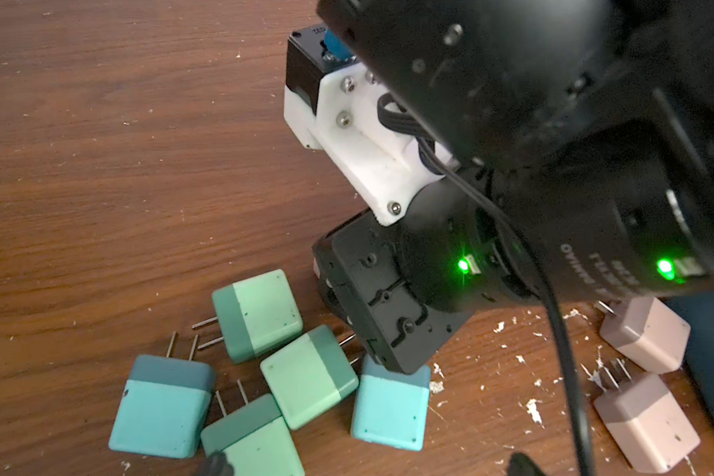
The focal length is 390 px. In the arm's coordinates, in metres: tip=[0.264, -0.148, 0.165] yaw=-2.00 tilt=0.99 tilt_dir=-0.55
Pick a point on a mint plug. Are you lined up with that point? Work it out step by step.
Mint plug: at (259, 453)
Going straight down, the gripper lands at: (318, 467)
Offset right in the picture ≈ -0.032 m
Offset up in the picture ≈ 0.006 m
Picture right, in the arm's axes = (cos(yaw), sin(yaw)) = (cos(-2.00), sin(-2.00)) = (-0.416, -0.909)
Picture up, in the arm's axes = (-sin(yaw), cos(yaw)) = (0.909, -0.416)
Move = offset right × picture right + offset up × picture up = -0.032 × (-0.416, -0.909) + 0.006 × (0.909, -0.416) = (0.019, 0.027) m
Target = tip + move = (0.264, -0.148) + (0.019, 0.027) = (0.283, -0.121) m
Distance to move = √(0.019² + 0.027²) = 0.033 m
Lined up (within 0.02 m)? 0.033 ≥ 0.02, so no
